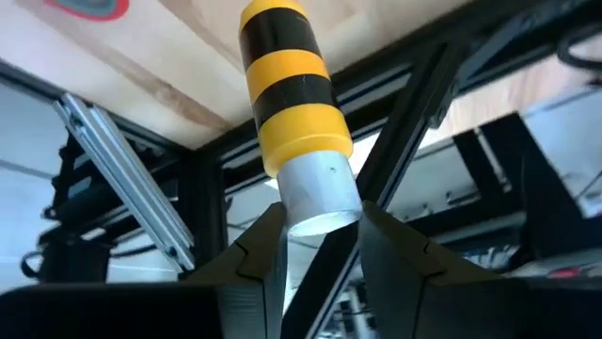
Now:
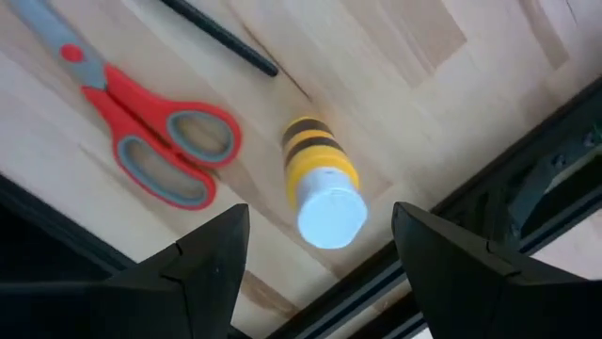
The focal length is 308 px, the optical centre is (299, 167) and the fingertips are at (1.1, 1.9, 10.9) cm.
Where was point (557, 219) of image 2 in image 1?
[505, 65]
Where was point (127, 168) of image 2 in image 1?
out of view
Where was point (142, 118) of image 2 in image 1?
out of view
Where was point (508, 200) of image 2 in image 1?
[465, 52]
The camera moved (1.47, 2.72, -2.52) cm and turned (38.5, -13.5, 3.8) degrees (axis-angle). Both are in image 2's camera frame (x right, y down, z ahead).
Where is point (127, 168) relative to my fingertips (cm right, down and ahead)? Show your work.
Same point in image 1: out of view, so can't triangulate
Estimated depth: about 19.8 cm
Right of the camera: about -11.2 cm
Down from the camera: about 0.0 cm
From the fingertips = (right, down, depth) - fingertips = (-11.2, 0.0, 19.8) - (1.1, 1.9, 10.9) = (-12.3, -1.9, 8.9) cm
Between the fingers? no
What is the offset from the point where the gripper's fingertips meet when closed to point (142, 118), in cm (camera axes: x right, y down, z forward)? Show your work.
Same point in image 1: out of view, so can't triangulate
Estimated depth: about 18.7 cm
Right of the camera = (x - centre x) * depth / focal length = (142 - 299) * 18.7 / 308 = -9.5 cm
Down from the camera = (y - centre y) * depth / focal length = (118 - 167) * 18.7 / 308 = -3.0 cm
From the fingertips = (right, down, depth) - fingertips = (-9.5, -3.0, 18.7) - (1.1, 1.9, 10.9) = (-10.6, -4.9, 7.8) cm
Between the fingers? no
